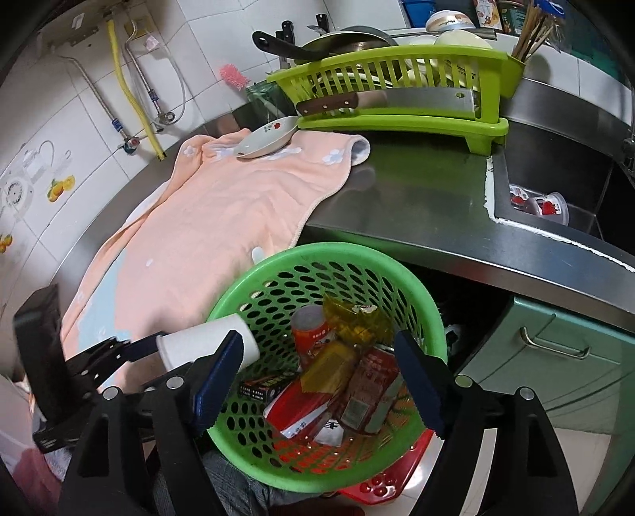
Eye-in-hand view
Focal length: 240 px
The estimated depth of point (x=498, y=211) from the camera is 21.7cm.
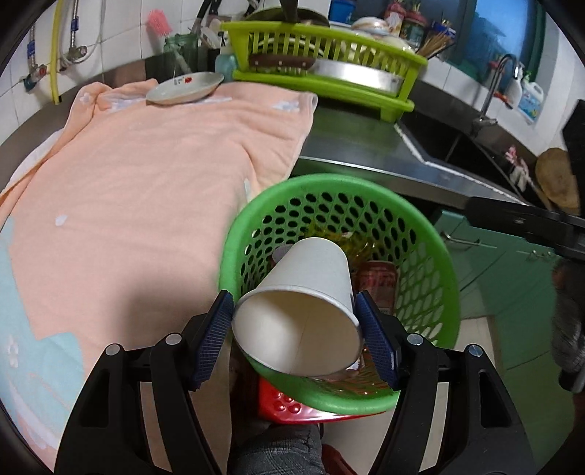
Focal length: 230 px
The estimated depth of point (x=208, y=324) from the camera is 8.4cm.
